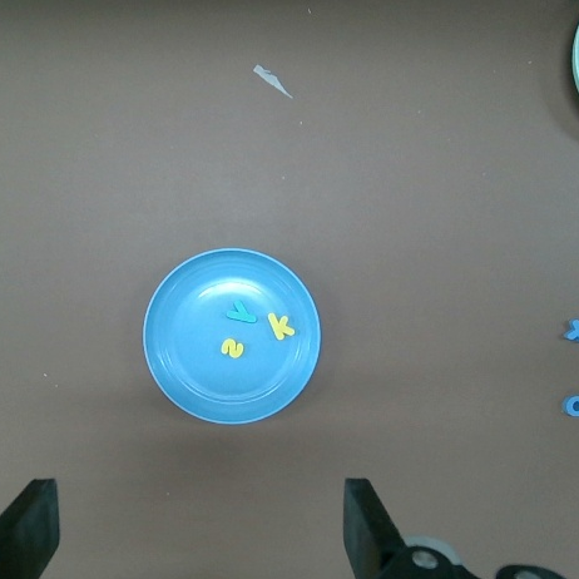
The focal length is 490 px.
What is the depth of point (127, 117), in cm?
55.1
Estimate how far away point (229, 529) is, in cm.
57.8
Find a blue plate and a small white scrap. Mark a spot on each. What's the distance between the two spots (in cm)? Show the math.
Blue plate: at (231, 328), depth ~ 55.8 cm
Small white scrap: at (270, 78), depth ~ 54.8 cm
Difference in the image plane ~ 28.8 cm
Depth difference = 55.8 - 54.8 = 1.0 cm
Straight-line distance = sqrt(difference in the image plane**2 + depth difference**2) = sqrt(28.8**2 + 1.0**2) = 28.8 cm
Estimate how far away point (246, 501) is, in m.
0.576
